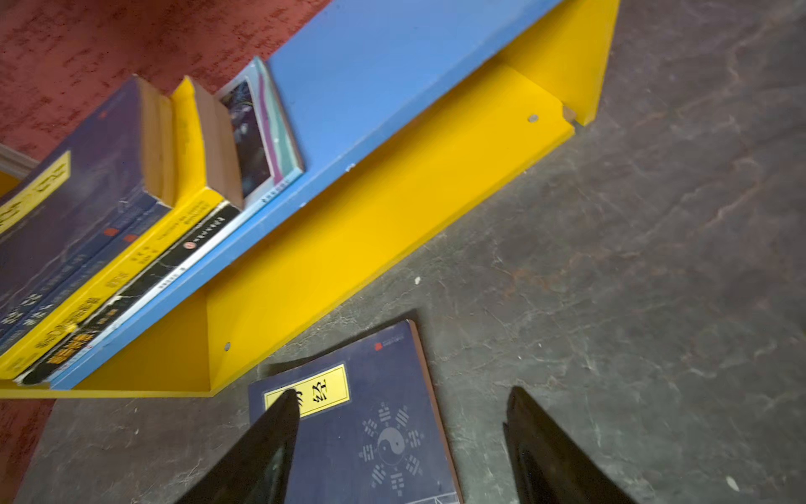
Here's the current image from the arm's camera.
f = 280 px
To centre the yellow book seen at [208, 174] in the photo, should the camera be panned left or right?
Left
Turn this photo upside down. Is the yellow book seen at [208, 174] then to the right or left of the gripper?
Right
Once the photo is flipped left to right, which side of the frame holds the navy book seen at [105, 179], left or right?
Right
